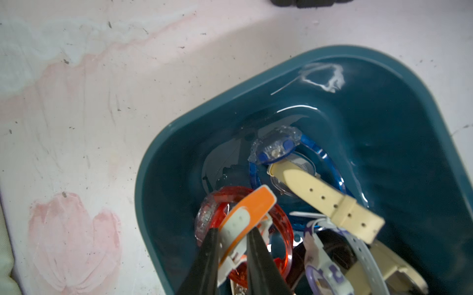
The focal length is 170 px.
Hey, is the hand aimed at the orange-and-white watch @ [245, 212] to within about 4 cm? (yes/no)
yes

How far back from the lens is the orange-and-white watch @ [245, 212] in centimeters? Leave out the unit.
8.7

